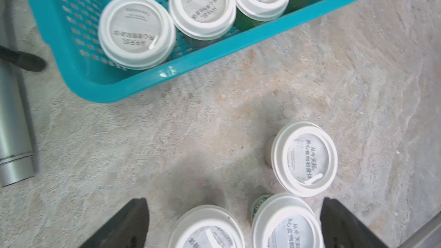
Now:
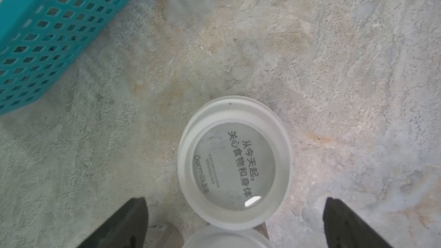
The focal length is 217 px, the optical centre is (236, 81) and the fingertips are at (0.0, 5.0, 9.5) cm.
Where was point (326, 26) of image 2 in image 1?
[338, 104]
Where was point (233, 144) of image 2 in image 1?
[306, 147]
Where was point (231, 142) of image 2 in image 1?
[306, 146]
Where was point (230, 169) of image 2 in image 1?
[301, 161]
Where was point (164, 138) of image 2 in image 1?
[229, 139]
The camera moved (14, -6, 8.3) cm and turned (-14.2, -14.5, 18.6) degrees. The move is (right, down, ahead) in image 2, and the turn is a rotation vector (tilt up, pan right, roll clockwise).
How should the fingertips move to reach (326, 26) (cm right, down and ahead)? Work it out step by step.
Match in image 1: (338, 104)
Lens distortion: small
Corrected for the turn = (338, 104) rotated by (14.2, 14.5, -18.6) degrees = (412, -1)
Shift in x = 412 - 326 = 86 px
Pixels from centre = 412 - 236 = 176 px
Depth = (focal length * move right - pixels from centre * move ahead) / shift = (217 * 14 - 176 * 8.3) / 86 = (3038 - 1460.8) / 86 = 1577.2 / 86 = 18.3 cm
Right of the camera ≈ 7.6 cm
Down from the camera ≈ -4.3 cm
From the fingertips = (right, down, depth) - fingertips = (7.6, -4.3, 18.3) - (0.0, 5.0, 9.5) = (7.6, -9.3, 8.8) cm
Would closing now pinch that exact spot? no
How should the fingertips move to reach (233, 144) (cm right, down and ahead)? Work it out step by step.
Match in image 1: (306, 147)
Lens distortion: small
Corrected for the turn = (306, 147) rotated by (14.2, 14.5, -18.6) degrees = (380, 59)
Shift in x = 380 - 233 = 147 px
Pixels from centre = 380 - 236 = 144 px
Depth = (focal length * move right - pixels from centre * move ahead) / shift = (217 * 14 - 144 * 8.3) / 147 = (3038 - 1195.2) / 147 = 1842.8 / 147 = 12.5 cm
Right of the camera ≈ -0.2 cm
Down from the camera ≈ 3.4 cm
From the fingertips = (right, down, depth) - fingertips = (-0.2, 3.4, 12.5) - (0.0, 5.0, 9.5) = (-0.2, -1.6, 3.0) cm
Would closing now pinch that exact spot? no
